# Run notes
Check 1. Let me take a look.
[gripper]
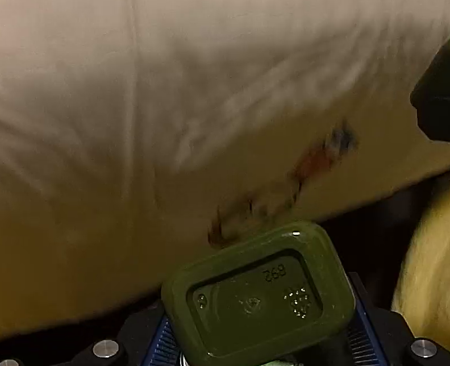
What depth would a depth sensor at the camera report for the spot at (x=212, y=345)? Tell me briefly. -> The spot at (x=212, y=345) sits about 9.0 cm away.
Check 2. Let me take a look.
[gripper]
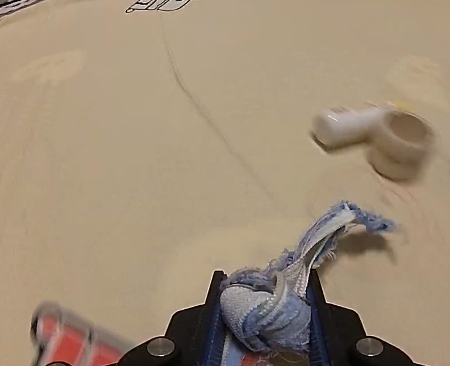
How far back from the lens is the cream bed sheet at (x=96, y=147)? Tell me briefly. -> Around 18.9 cm.
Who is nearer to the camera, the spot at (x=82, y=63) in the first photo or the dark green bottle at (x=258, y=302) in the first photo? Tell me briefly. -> Looks like the dark green bottle at (x=258, y=302) in the first photo.
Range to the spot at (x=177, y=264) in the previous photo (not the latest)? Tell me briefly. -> The depth is 24.5 cm.
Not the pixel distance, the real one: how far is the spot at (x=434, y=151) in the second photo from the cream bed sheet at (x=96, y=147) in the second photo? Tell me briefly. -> 19.8 cm
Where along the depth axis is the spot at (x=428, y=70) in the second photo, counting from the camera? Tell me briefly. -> Roughly 24.4 cm.
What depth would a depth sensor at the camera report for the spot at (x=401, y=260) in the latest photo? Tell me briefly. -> Looks like 13.9 cm.
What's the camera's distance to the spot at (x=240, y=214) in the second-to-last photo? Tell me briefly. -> 23.3 cm, roughly.
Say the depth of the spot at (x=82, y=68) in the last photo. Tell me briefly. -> It's roughly 24.6 cm from the lens.
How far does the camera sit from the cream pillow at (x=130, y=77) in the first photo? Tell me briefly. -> Somewhere near 12.5 cm.
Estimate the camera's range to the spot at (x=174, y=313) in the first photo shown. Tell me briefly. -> Somewhere near 9.2 cm.
